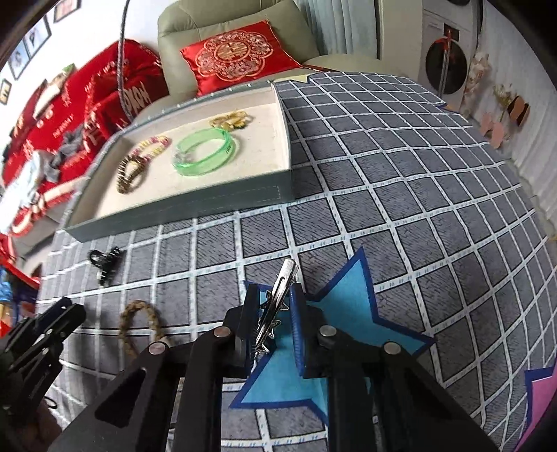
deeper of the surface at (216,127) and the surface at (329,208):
The surface at (216,127).
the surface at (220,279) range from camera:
15.0 centimeters.
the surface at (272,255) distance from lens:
15.3 centimeters.
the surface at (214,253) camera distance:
16.2 centimeters.
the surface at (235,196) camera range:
16.2 centimeters.
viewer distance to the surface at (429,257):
12.9 centimeters.
